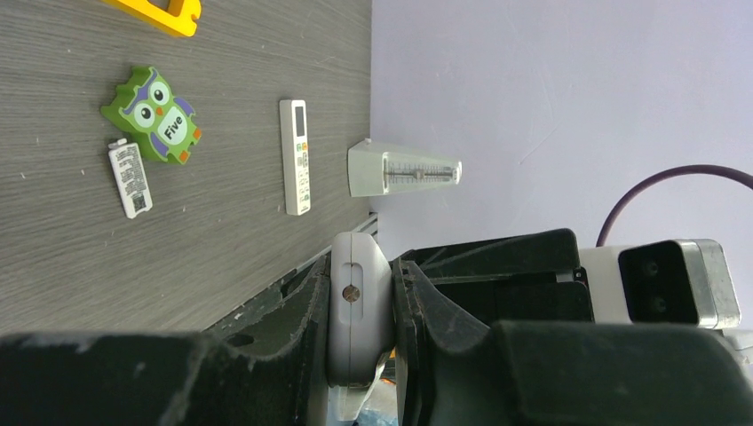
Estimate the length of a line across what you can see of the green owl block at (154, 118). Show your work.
Physical size: about 4.7 cm
Opposite edges: (133, 139), (177, 98)
Apparent size = sqrt((177 - 133)^2 + (139 - 98)^2) = 60 px
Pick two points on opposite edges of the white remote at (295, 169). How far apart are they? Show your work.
Physical size: about 14.8 cm
Opposite edges: (292, 101), (298, 215)
Apparent size = sqrt((298 - 292)^2 + (215 - 101)^2) = 114 px
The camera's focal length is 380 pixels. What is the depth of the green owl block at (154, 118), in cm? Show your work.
Distance from the camera = focal length * physical size / apparent size = 380 * 4.7 / 60 = 29.8 cm
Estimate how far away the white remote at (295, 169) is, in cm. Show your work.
Distance from the camera = focal length * physical size / apparent size = 380 * 14.8 / 114 = 49.3 cm
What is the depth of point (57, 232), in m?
0.249
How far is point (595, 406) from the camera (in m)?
0.030
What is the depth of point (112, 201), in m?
0.284
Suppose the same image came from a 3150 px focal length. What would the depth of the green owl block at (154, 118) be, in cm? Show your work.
Distance from the camera = focal length * physical size / apparent size = 3150 * 4.7 / 60 = 246.8 cm
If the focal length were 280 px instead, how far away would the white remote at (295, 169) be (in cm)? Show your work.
Distance from the camera = focal length * physical size / apparent size = 280 * 14.8 / 114 = 36.4 cm
